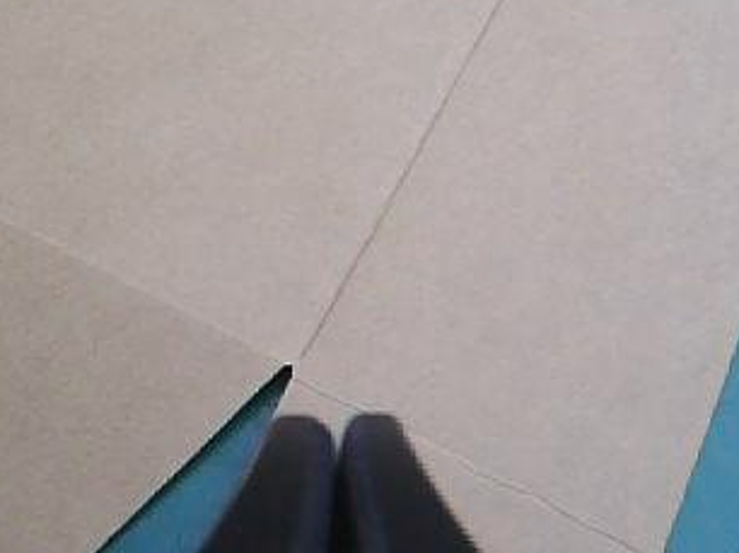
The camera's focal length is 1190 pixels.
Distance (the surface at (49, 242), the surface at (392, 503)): 23.7cm
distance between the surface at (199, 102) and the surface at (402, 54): 6.2cm
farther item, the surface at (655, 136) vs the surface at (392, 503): The surface at (655, 136)
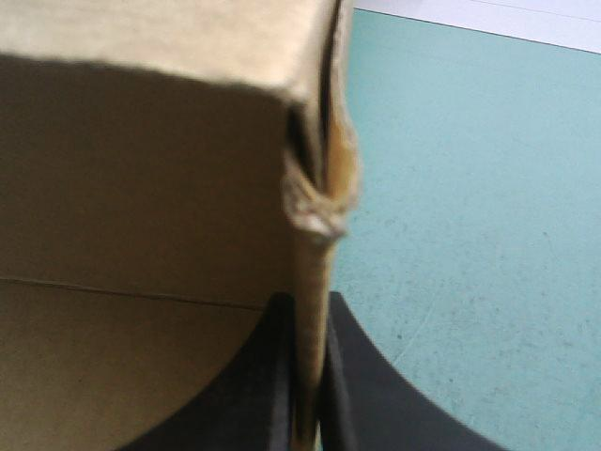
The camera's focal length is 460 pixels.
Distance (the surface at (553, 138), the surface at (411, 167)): 11.1cm
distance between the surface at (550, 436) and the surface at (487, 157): 17.9cm
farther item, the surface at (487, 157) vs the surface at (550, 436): The surface at (487, 157)
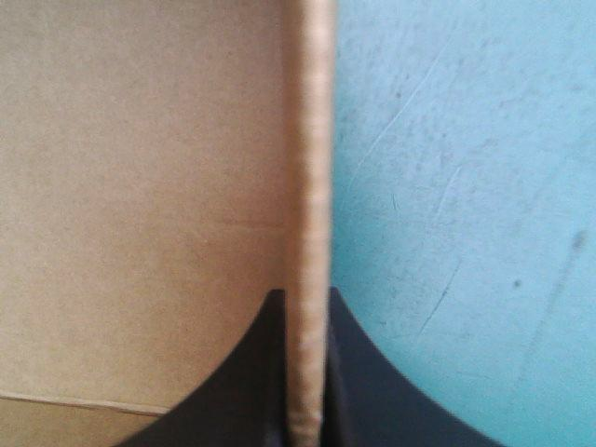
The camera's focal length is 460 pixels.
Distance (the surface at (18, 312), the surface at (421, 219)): 18.9cm
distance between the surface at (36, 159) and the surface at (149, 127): 4.4cm
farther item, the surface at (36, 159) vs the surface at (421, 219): The surface at (421, 219)
